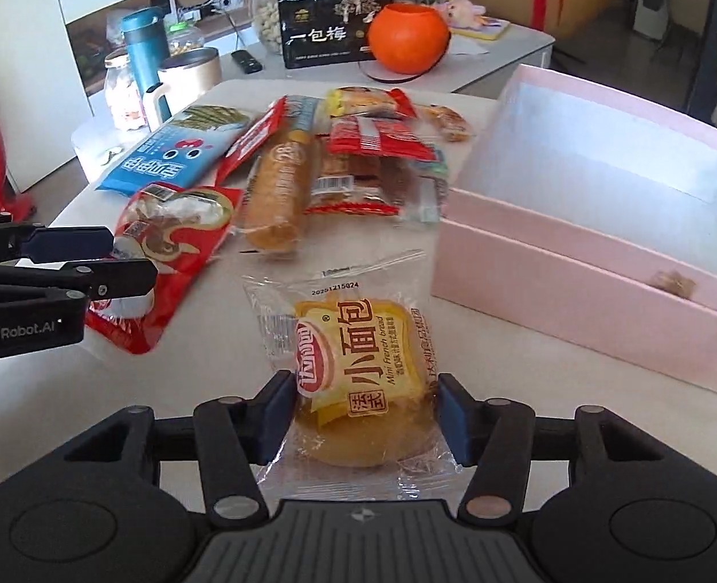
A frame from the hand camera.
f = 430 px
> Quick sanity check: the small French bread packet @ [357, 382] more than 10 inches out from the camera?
No
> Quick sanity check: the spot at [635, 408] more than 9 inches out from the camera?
No
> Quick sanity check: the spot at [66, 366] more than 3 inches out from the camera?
Yes
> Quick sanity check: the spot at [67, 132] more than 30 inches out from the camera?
Yes
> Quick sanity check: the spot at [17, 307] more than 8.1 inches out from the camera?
No
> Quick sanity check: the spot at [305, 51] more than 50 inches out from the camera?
No
